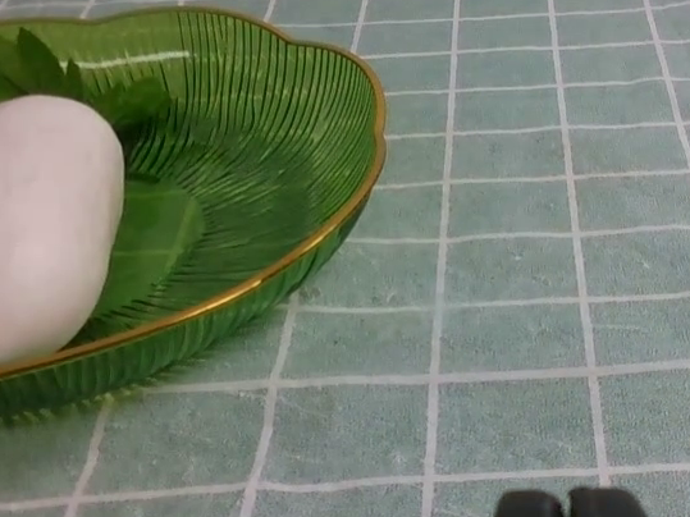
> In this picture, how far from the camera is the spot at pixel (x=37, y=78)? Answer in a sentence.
Relative to the camera, the spot at pixel (x=37, y=78) sits at a depth of 19.7 in.
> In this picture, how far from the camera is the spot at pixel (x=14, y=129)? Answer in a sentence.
Relative to the camera, the spot at pixel (x=14, y=129) sits at a depth of 16.5 in.
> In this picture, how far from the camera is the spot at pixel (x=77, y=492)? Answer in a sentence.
Relative to the camera, the spot at pixel (x=77, y=492) sits at a depth of 13.6 in.
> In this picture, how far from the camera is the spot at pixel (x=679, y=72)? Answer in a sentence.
Relative to the camera, the spot at pixel (x=679, y=72) sits at a depth of 20.4 in.
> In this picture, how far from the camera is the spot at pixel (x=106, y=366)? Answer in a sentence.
Relative to the camera, the spot at pixel (x=106, y=366) sits at a depth of 13.6 in.
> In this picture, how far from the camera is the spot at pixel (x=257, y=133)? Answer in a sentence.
Relative to the camera, the spot at pixel (x=257, y=133) sits at a depth of 19.7 in.
